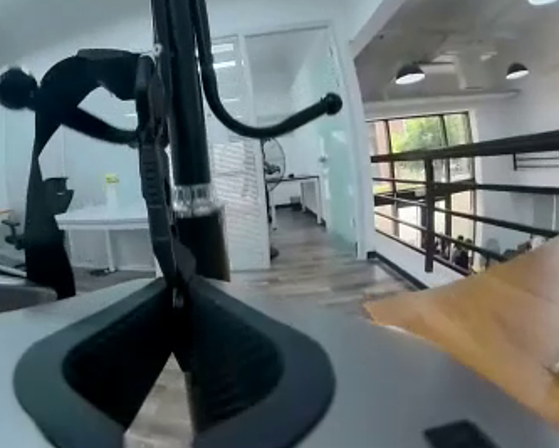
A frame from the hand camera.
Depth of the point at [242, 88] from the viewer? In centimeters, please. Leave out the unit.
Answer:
215.6
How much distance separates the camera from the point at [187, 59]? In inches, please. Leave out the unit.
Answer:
6.2
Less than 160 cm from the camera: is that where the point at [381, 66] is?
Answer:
Nope.
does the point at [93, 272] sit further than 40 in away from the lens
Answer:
Yep.
